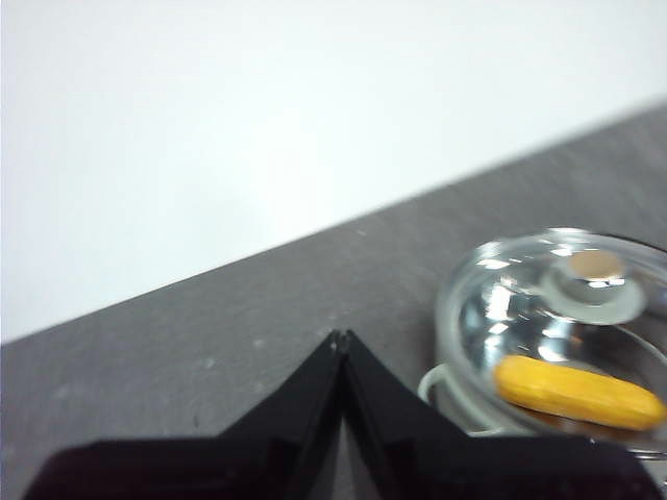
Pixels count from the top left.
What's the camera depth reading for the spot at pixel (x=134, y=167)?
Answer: 63 centimetres.
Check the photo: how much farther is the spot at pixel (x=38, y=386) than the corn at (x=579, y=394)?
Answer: 22 centimetres.
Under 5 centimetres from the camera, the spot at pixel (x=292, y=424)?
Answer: No.
